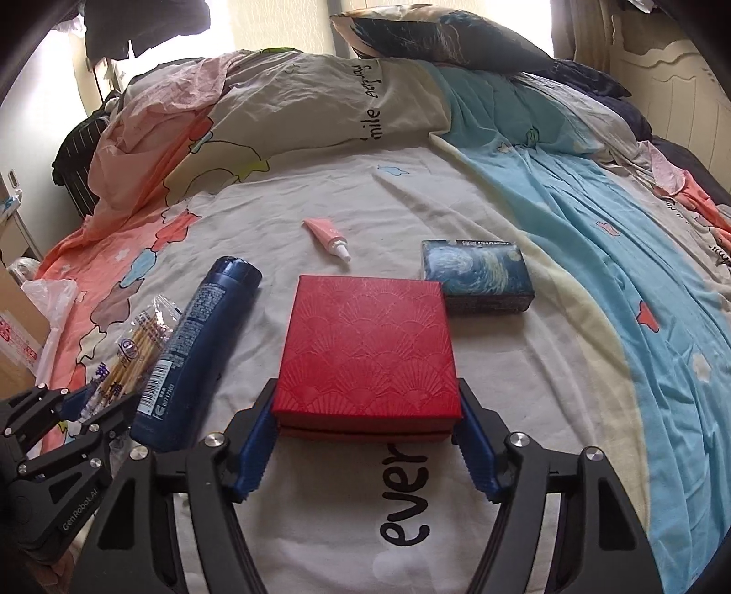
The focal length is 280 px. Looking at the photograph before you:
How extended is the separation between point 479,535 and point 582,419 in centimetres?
7.6

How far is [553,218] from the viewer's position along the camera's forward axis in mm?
175

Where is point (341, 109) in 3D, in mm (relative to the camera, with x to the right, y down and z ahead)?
(-34, -277, 309)

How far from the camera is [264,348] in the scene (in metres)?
0.15

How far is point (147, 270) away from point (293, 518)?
11.33 inches

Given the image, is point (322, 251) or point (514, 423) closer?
point (514, 423)

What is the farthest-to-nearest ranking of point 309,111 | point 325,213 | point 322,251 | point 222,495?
point 309,111 > point 325,213 > point 322,251 > point 222,495

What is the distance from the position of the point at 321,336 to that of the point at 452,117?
0.40m

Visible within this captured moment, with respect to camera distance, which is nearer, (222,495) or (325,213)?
(222,495)

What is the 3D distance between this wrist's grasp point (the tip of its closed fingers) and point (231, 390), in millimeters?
77

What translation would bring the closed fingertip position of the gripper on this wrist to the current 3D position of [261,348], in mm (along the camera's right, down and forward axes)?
(-62, -16, 26)

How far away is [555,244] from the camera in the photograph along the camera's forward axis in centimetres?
17.4

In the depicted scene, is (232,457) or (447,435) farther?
(447,435)

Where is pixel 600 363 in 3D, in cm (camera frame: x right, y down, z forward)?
(12.9, 2.8, 11.2)

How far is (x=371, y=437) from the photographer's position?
0.10 m

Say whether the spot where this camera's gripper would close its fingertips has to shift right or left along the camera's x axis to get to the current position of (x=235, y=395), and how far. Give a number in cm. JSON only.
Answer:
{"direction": "left", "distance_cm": 7.2}

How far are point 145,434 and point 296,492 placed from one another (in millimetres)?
79

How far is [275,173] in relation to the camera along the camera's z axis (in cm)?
32.6

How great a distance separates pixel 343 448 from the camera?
115 millimetres

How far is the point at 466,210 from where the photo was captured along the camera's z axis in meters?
0.22

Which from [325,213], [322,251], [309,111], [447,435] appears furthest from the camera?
[309,111]

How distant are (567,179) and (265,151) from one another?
1.375 feet

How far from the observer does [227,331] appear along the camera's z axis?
152mm

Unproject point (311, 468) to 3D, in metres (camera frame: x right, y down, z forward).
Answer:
(-0.024, 0.069, 0.110)

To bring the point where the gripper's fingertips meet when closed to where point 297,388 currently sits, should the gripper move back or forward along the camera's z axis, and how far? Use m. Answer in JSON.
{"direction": "back", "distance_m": 0.035}

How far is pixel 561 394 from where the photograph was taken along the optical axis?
0.11m

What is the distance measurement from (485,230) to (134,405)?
0.28 meters
